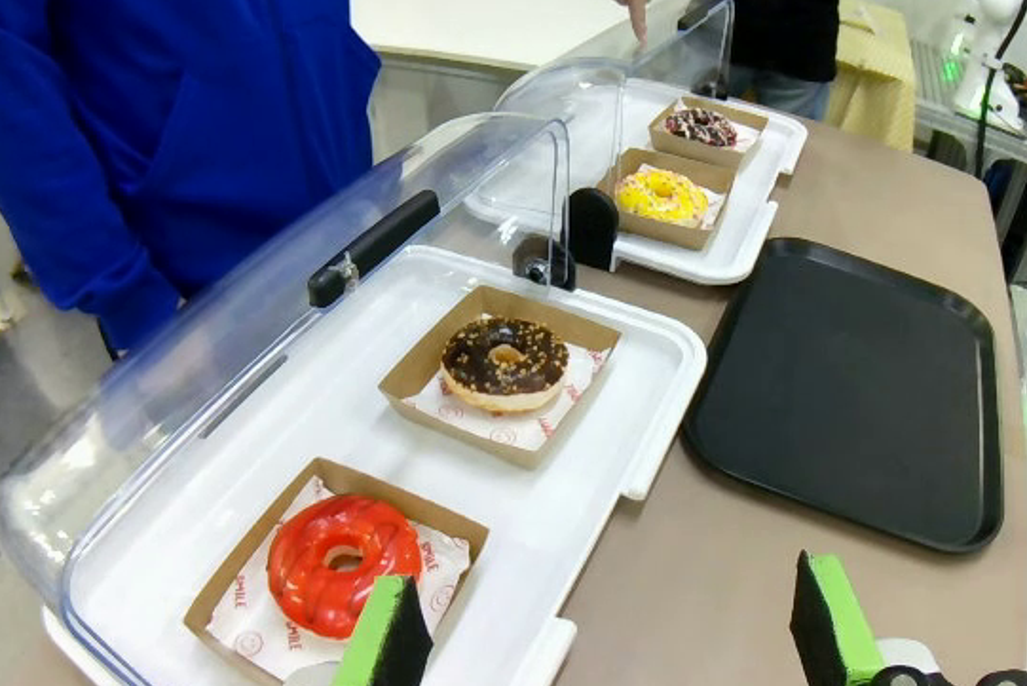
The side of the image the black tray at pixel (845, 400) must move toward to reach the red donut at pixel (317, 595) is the left.
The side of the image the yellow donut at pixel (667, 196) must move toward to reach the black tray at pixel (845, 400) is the right.
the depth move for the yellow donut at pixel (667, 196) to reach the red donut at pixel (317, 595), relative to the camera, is closer
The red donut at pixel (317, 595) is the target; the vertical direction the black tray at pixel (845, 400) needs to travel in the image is down.
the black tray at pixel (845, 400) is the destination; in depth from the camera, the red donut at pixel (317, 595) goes farther
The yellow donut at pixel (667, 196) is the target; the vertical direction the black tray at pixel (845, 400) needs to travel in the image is up.
